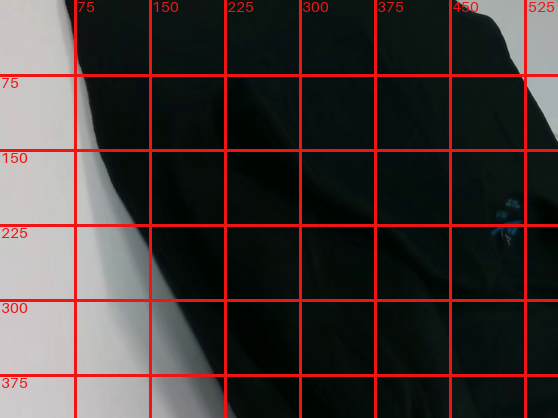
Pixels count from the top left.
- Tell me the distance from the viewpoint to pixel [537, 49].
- Approximately 70.9 centimetres.
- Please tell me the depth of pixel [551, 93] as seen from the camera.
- Approximately 64.9 centimetres.
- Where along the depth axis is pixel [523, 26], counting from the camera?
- I'd say 72.1 centimetres.
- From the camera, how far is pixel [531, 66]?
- It's about 65.0 centimetres away.
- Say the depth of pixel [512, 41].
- Maybe 65.5 centimetres.
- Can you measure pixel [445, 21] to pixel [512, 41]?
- Roughly 18.0 centimetres.
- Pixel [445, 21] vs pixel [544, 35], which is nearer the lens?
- Going with pixel [445, 21].
